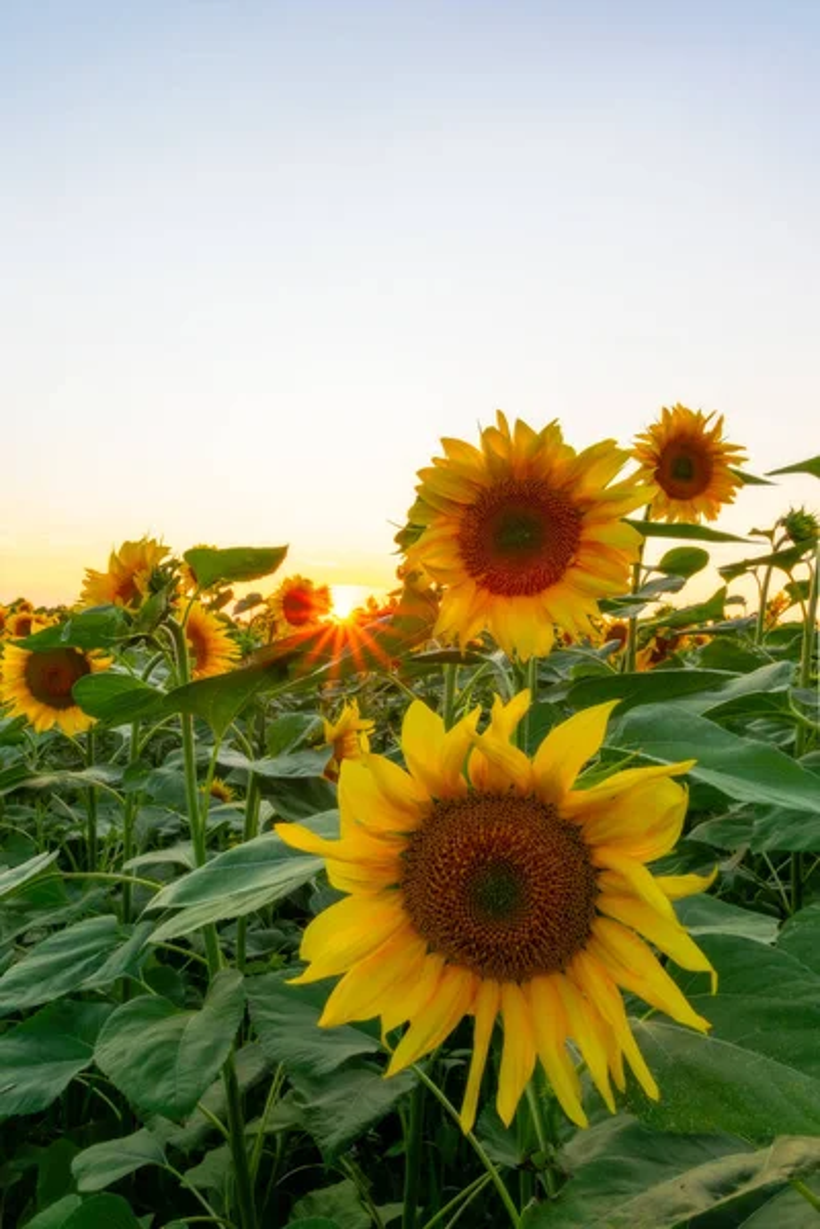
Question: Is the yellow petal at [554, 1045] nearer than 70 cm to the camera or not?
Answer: no

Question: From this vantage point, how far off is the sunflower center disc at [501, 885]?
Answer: 97.1 cm

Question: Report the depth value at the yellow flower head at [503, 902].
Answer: 97.1 cm

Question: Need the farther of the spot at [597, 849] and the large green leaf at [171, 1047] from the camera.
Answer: the large green leaf at [171, 1047]

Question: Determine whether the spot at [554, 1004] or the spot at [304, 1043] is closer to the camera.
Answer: the spot at [554, 1004]

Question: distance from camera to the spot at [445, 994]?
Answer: 98.7 cm

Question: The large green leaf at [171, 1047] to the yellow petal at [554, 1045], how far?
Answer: 28.6 cm

